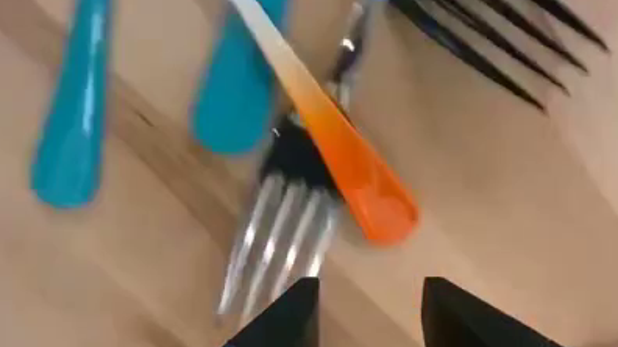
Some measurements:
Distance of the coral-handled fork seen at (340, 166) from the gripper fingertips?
4.9 centimeters
